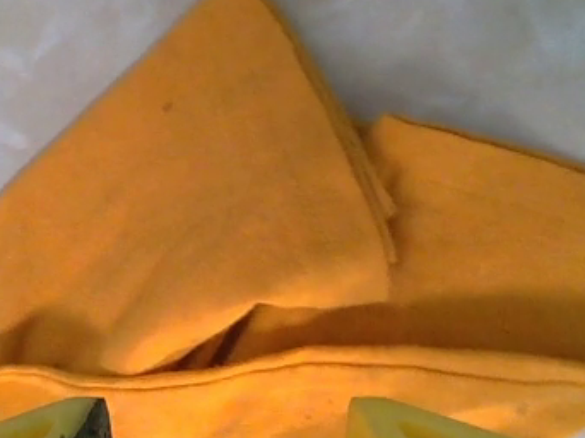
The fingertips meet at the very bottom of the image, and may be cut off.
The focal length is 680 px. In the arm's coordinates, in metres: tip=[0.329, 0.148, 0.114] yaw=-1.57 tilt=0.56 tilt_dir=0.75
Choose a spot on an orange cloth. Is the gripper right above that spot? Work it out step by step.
Orange cloth: at (224, 262)
Going straight down, the gripper lands at: (354, 299)
Gap right in the image ≈ -0.036 m
Gap up in the image ≈ 0.007 m
Image right, in the arm's axes = (cos(yaw), sin(yaw)) = (cos(-1.57), sin(-1.57)) = (0.001, -1.000)
Image up, in the arm's axes = (-sin(yaw), cos(yaw)) = (1.000, 0.001)
Move = gap right × image right + gap up × image up = -0.036 × (0.001, -1.000) + 0.007 × (1.000, 0.001) = (0.007, 0.036) m
Target = tip + move = (0.329, 0.148) + (0.007, 0.036) = (0.336, 0.184) m
Distance to move = √(0.007² + 0.036²) = 0.037 m
Lined up (within 0.02 m)? 0.037 ≥ 0.02, so no
